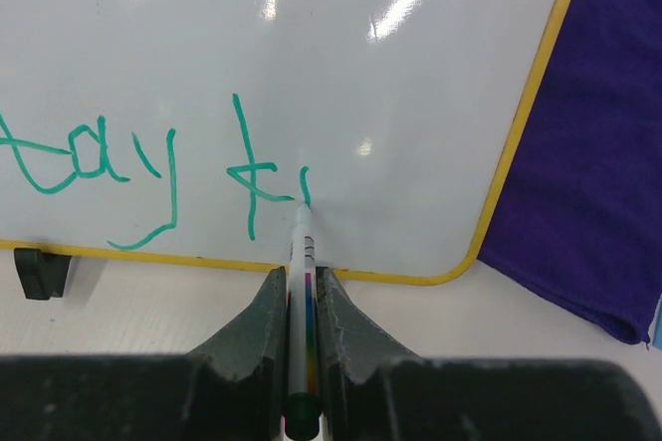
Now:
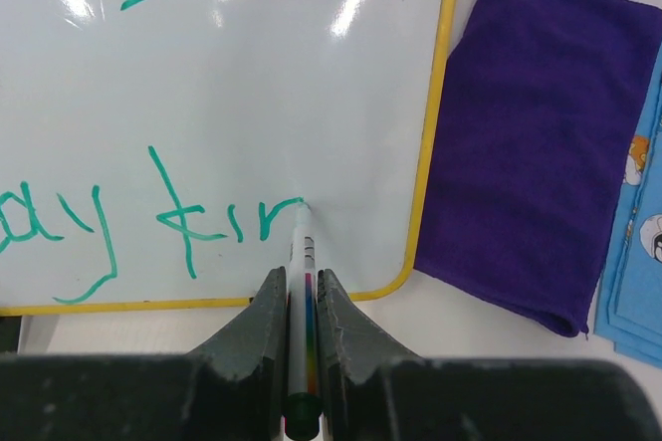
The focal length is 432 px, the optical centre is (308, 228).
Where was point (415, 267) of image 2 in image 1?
[478, 256]
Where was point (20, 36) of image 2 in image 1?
out of view
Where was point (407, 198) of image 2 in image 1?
[485, 180]
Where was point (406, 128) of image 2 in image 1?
[498, 105]
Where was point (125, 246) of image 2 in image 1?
[191, 196]
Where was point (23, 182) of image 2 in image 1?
[100, 117]
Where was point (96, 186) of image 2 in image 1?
[172, 130]
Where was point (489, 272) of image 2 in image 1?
[550, 269]
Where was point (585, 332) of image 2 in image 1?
[646, 342]
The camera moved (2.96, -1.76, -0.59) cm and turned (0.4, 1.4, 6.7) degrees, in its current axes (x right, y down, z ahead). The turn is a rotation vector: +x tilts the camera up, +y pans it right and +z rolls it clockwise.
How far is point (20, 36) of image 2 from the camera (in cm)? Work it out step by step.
Match in image 1: out of view, so can't triangulate
Depth ≈ 17.7 cm
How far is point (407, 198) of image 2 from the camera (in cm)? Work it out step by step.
Match in image 1: (485, 180)
Lens distortion: small
With the camera's turn undone = (485, 180) rotated by (-0.4, -1.4, -6.7) degrees = (466, 164)
Shift in x = 466 - 407 = 59 px
Pixels from centre = 466 - 308 = 158 px
Depth = (focal length × move right - pixels from centre × move ahead) / shift = (432 × 2.96 - 158 × (-0.59)) / 59 = (1278.72 - (-93.22)) / 59 = 1371.94 / 59 = 23.3 cm
